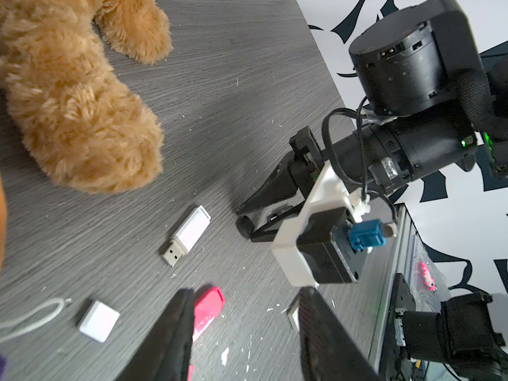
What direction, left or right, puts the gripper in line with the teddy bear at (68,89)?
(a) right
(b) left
b

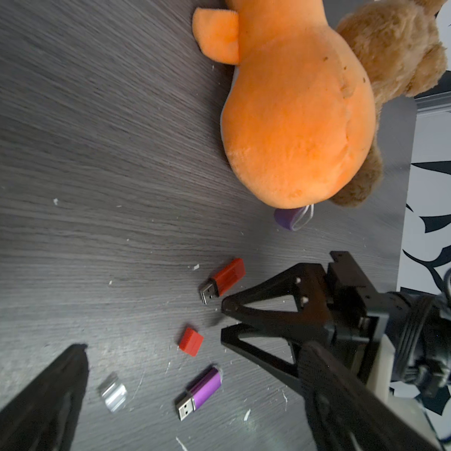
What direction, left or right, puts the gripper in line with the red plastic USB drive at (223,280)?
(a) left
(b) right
b

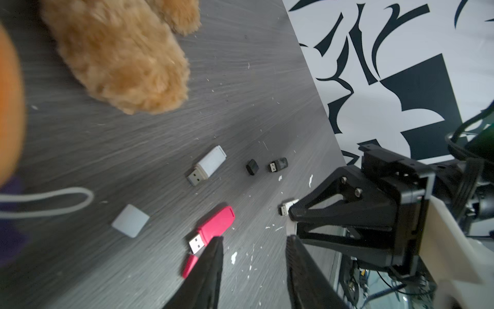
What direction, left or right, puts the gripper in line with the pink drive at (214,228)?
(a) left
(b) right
a

